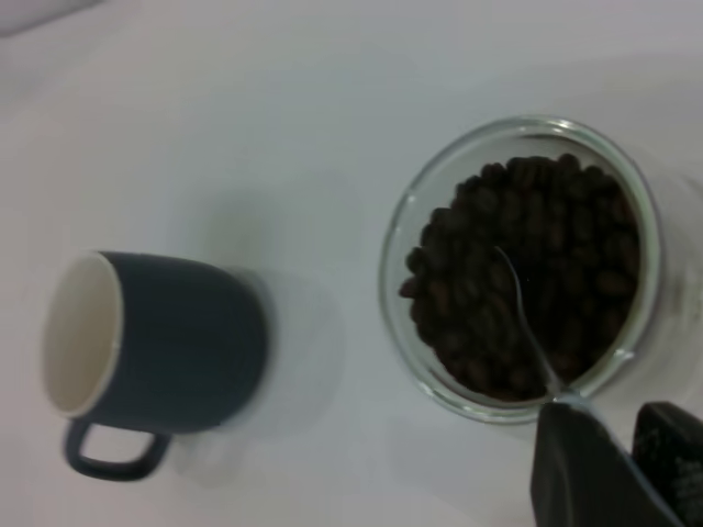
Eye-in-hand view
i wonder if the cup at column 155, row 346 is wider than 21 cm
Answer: Nope
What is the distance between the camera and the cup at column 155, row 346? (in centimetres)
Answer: 31.0 cm
